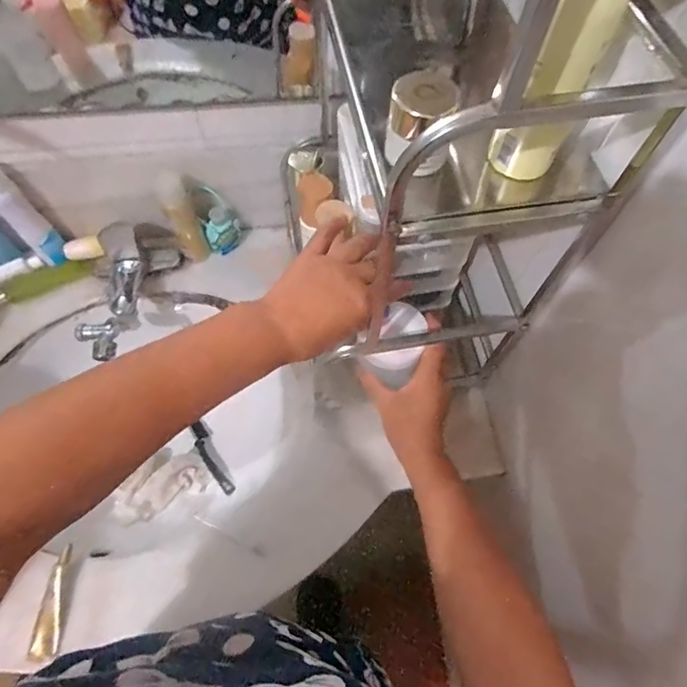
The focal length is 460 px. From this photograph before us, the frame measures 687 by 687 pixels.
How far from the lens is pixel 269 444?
0.733 meters

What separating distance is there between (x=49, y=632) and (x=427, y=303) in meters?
0.559

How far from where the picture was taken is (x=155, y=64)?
3.067 ft

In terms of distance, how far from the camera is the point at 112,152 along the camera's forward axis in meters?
0.592

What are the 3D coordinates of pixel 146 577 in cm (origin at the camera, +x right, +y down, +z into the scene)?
(-21.6, 25.8, 52.3)

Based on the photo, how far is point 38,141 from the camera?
56.4 cm

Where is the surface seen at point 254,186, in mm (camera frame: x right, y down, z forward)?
(-125, -223, 652)

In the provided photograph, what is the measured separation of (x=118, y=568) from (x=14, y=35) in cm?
86.5

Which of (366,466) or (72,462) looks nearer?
(72,462)

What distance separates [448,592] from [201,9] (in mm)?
1090

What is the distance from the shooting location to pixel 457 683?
35.3 cm

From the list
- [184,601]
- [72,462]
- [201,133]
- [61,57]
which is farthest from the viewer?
[61,57]

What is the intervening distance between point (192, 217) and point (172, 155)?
0.279ft

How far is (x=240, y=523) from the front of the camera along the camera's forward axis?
0.545 metres

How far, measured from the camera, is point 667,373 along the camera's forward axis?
287mm

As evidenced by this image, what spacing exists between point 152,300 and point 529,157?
57.1 cm

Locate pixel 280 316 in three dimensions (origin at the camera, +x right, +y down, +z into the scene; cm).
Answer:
(-4.7, -2.0, 35.1)

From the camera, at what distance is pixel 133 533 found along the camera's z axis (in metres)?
0.629

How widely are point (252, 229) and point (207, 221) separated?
0.223 ft

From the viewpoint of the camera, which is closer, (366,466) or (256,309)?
(256,309)

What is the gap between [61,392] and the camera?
267mm

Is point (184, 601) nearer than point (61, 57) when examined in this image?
Yes

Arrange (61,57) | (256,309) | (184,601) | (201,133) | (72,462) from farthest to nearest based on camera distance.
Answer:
(61,57)
(201,133)
(184,601)
(256,309)
(72,462)
